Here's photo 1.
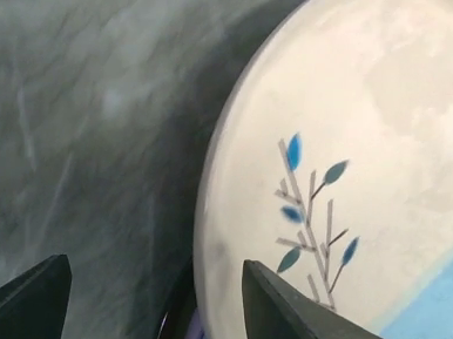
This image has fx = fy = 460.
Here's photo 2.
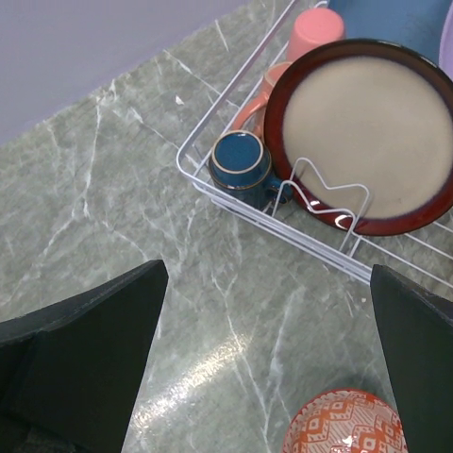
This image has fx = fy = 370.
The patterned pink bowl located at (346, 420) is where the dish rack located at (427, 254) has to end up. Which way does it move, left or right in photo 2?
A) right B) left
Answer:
B)
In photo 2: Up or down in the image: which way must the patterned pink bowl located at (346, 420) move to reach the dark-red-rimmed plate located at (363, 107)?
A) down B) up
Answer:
B)
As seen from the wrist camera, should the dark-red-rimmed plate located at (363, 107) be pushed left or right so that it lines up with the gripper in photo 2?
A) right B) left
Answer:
B)
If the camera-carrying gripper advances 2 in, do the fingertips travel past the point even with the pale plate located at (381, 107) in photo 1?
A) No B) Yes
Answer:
A)
